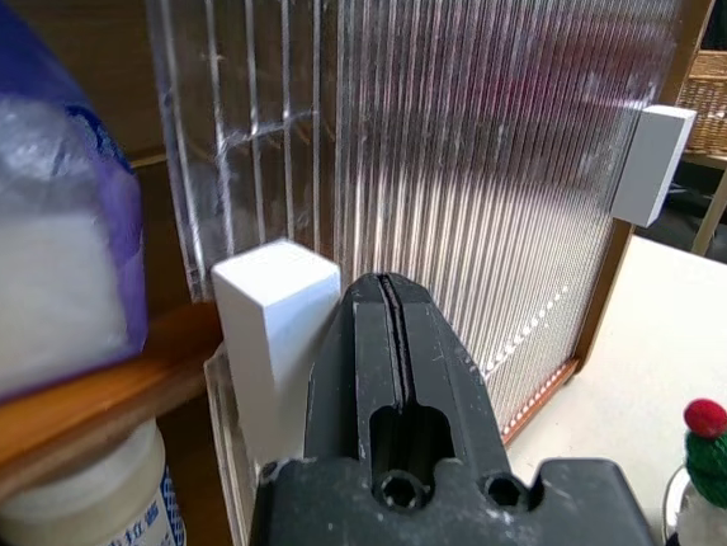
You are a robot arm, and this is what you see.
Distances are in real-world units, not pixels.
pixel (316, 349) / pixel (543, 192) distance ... 5.5 inches
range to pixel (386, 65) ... 4.5 inches
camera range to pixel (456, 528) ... 2.2 inches
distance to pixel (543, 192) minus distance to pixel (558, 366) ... -5.0 inches
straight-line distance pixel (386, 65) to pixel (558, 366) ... 10.6 inches
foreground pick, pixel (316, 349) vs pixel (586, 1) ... Pixel (316, 349)
